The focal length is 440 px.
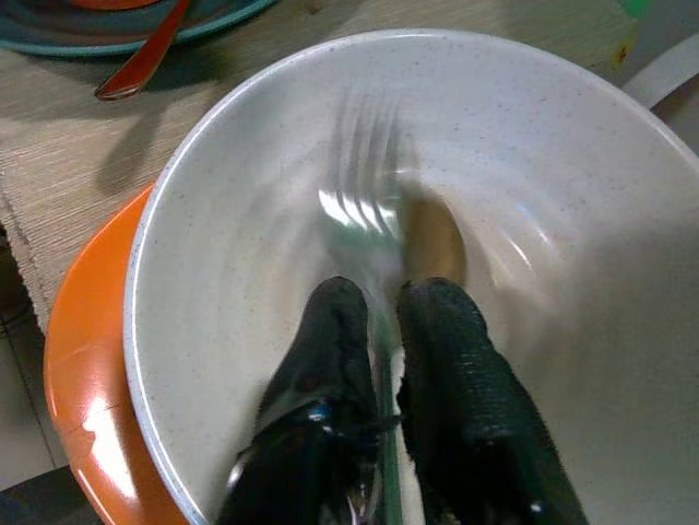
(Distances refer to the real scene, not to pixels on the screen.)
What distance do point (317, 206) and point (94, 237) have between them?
0.084 metres

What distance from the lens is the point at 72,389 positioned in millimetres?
141

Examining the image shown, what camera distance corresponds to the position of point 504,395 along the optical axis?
0.201 ft

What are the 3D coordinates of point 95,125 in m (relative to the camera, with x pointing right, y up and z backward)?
(-0.112, 0.058, -0.193)

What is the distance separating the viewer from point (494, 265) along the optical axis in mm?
151

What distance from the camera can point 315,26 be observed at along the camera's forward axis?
220 mm

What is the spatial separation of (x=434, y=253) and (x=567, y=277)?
4.4cm

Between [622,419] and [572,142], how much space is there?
8.1cm

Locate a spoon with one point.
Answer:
(431, 246)

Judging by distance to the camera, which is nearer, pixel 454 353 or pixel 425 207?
pixel 454 353

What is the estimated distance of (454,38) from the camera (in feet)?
0.416

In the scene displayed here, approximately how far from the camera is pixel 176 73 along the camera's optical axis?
0.205 m

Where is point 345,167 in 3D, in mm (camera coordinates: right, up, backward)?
(-1, 29, -146)

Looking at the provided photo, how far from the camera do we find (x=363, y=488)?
6.6 centimetres

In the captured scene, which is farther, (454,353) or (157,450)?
(157,450)

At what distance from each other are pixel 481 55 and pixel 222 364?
0.117 meters

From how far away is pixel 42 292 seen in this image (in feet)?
0.534

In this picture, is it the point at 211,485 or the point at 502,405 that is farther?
the point at 211,485
